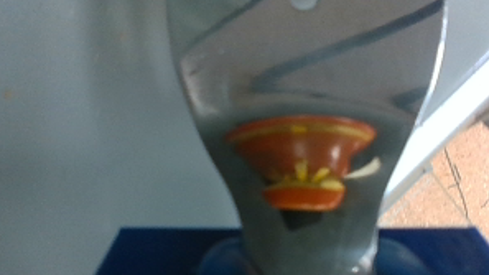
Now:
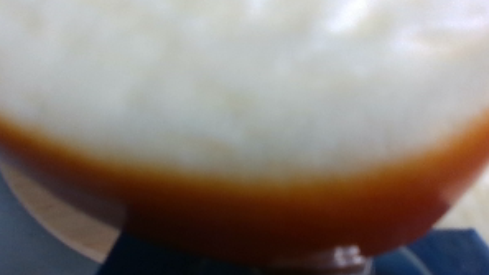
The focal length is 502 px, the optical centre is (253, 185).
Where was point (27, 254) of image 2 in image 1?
out of view
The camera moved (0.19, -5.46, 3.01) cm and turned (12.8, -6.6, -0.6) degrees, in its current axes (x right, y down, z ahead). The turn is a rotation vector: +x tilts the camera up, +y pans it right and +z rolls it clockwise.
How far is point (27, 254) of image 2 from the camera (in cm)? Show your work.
Same point in image 1: out of view, so can't triangulate
Estimated depth ≈ 13.3 cm
